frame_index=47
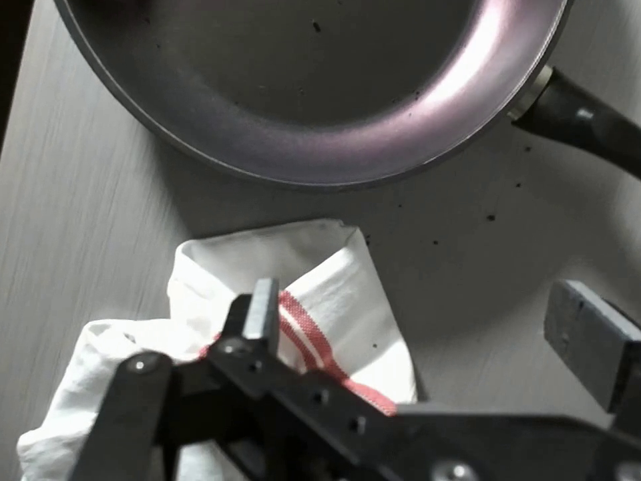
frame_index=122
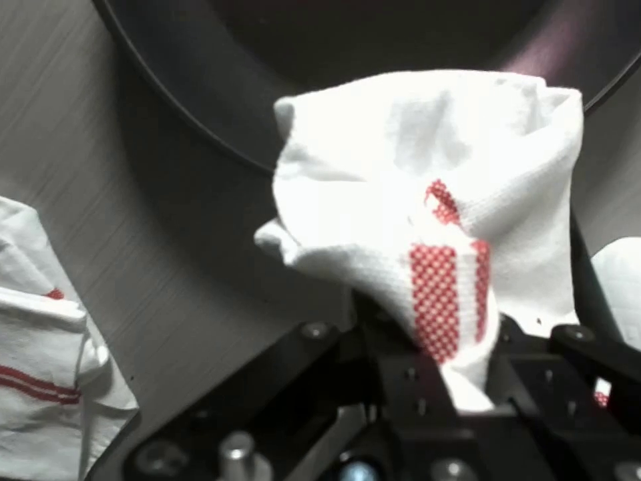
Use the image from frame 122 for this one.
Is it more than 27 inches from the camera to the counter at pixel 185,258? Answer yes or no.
no
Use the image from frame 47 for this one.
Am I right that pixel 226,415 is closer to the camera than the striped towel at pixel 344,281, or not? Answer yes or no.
yes
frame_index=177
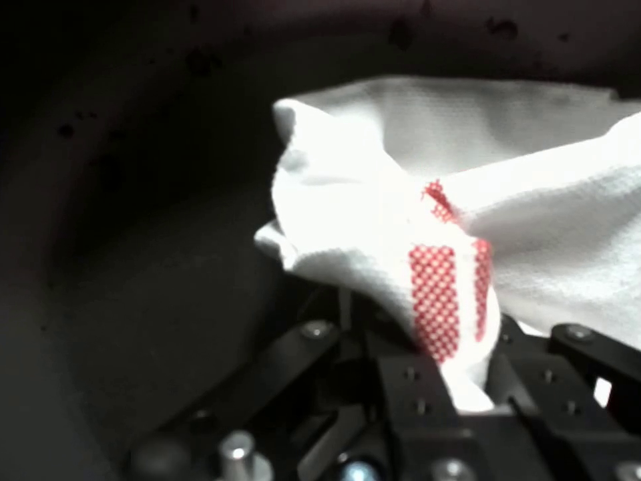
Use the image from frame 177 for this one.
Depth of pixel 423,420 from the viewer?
From where the picture was taken, pixel 423,420 is about 3.3 inches away.
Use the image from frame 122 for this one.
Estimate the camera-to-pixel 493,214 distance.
From where the picture was taken, pixel 493,214 is about 4.9 inches away.
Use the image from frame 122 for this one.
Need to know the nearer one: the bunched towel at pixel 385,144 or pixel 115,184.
When the bunched towel at pixel 385,144 and pixel 115,184 are compared by distance to the camera, the closer is the bunched towel at pixel 385,144.
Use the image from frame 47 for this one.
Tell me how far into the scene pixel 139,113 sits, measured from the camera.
The distance between the lens and pixel 139,113 is 11.0 inches.
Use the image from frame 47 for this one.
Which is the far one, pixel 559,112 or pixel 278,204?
Between pixel 559,112 and pixel 278,204, the object deeper in the scene is pixel 278,204.
